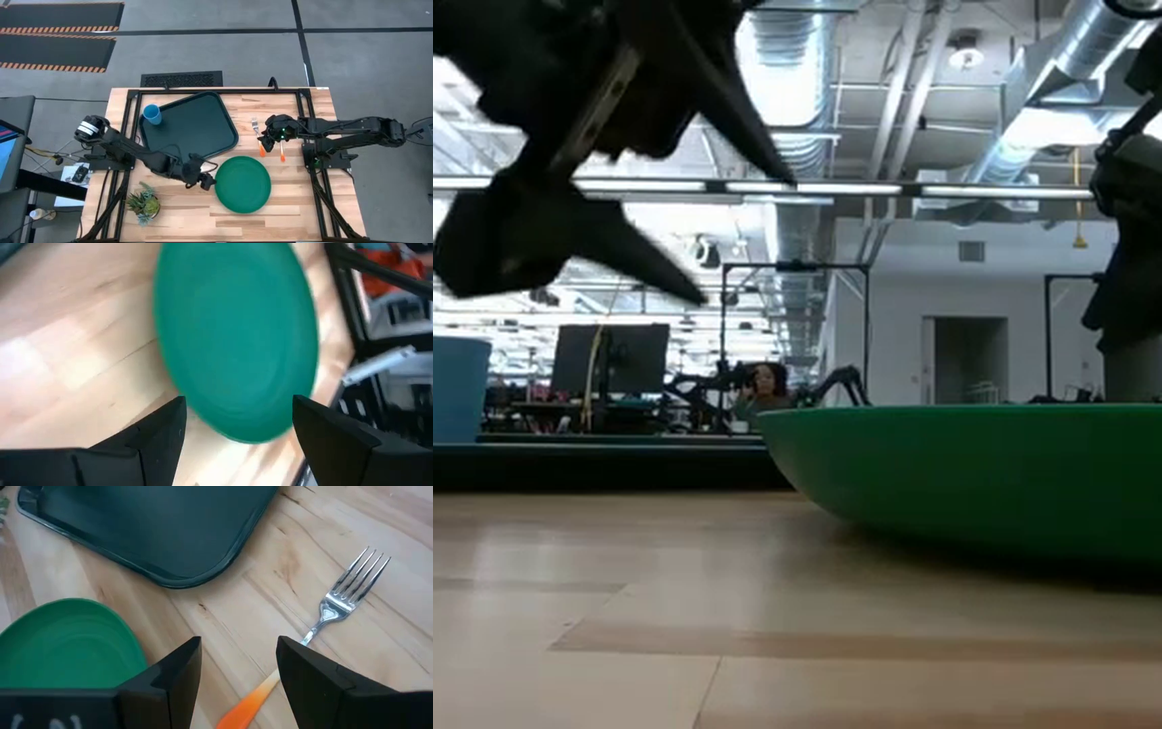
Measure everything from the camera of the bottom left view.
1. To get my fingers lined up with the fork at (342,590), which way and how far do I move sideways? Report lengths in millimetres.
right: 108 mm
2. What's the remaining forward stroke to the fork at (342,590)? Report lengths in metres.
0.105 m
